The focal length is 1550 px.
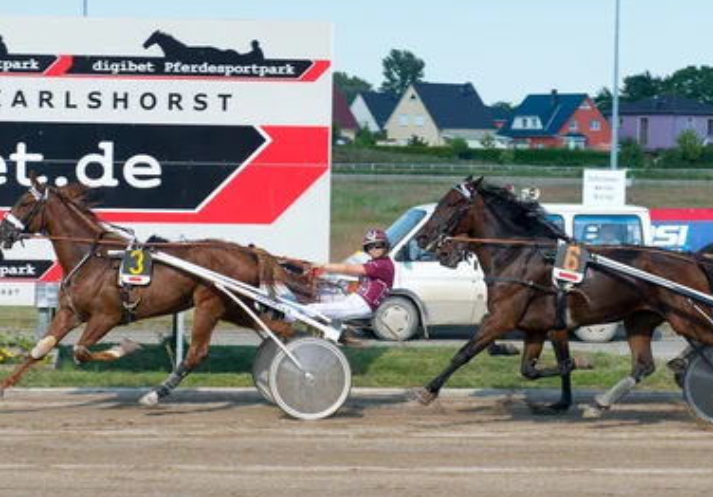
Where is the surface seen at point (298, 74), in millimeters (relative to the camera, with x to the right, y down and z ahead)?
(-565, -1696, 15142)

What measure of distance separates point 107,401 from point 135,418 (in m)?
1.24

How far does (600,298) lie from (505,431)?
136 cm

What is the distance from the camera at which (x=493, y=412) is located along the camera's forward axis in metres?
12.8

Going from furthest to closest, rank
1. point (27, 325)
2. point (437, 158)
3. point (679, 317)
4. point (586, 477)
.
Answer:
1. point (437, 158)
2. point (27, 325)
3. point (679, 317)
4. point (586, 477)

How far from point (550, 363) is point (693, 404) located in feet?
14.3

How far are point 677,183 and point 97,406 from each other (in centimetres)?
4007

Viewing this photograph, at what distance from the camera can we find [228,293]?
12.5 m

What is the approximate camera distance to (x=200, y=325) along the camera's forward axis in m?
12.7

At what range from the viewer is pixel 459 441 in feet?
36.9

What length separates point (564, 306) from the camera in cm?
1230

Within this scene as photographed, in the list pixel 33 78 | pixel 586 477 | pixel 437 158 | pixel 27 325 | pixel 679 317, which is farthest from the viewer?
pixel 437 158

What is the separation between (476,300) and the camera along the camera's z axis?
66.2 feet

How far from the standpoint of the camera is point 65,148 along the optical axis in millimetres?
15055

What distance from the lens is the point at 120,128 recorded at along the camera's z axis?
593 inches

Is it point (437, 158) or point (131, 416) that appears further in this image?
point (437, 158)

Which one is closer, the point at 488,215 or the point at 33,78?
the point at 488,215

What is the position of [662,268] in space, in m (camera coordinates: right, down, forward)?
(2.40, 0.16, 12.29)

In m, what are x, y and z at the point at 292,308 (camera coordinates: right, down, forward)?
(-0.51, 0.48, 12.46)

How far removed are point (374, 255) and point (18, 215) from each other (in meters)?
2.99

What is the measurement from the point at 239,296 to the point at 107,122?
3.23 meters

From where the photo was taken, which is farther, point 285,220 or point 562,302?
point 285,220

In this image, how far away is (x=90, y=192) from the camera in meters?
14.6
